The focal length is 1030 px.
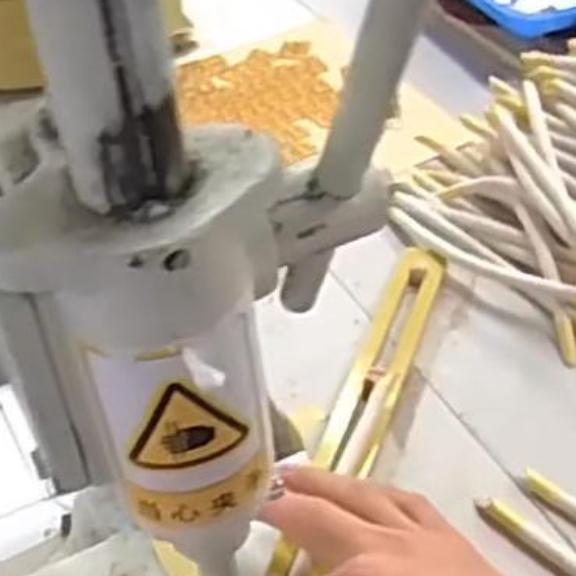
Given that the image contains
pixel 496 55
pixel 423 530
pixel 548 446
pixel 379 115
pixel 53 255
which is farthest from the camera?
pixel 496 55

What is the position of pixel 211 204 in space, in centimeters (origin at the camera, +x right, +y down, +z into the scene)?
(-2.1, -2.3, 28.2)

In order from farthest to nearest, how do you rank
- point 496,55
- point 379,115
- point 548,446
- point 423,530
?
point 496,55, point 548,446, point 423,530, point 379,115

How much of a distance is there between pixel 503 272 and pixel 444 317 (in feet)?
0.168

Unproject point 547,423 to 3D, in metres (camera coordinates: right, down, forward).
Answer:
(0.143, 0.075, 0.559)

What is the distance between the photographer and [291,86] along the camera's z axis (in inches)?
35.96

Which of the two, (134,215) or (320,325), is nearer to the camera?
(134,215)

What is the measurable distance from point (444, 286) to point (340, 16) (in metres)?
0.442

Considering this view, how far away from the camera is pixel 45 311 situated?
0.976 feet

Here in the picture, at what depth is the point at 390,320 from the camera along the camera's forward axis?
61.5 centimetres

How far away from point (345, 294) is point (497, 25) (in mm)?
389

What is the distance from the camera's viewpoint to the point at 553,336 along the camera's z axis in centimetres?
59.7

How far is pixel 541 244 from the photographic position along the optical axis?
61.8cm

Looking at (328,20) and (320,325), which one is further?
(328,20)

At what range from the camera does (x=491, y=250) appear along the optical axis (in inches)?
25.23

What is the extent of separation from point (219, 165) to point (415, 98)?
23.59 inches

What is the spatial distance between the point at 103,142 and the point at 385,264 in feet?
1.311

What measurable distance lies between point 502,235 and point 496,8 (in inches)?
13.56

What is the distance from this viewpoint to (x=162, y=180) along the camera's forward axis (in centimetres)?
27.8

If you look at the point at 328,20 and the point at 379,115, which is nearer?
the point at 379,115

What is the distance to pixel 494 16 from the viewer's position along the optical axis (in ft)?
2.964

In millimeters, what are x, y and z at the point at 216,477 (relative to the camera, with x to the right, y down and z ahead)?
(-23, 62, 339)

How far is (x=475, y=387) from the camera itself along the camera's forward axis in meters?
0.579
